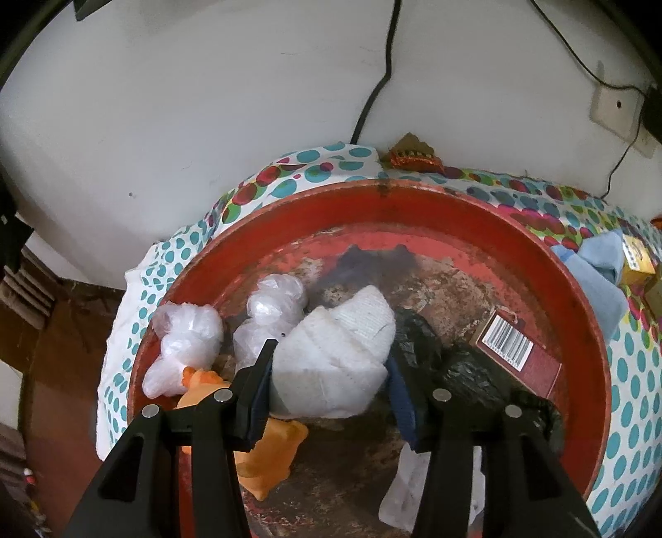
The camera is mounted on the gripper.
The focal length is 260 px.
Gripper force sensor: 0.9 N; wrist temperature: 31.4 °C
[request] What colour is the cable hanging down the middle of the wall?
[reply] The cable is black.
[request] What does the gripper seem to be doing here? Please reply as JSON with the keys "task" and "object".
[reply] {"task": "picking up or putting down an item over a round tub", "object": "folded white cloth"}
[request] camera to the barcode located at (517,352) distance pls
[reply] Its depth is about 0.112 meters.
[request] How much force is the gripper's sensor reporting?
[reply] 0.9 N
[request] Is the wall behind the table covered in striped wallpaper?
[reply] No, it's plain.
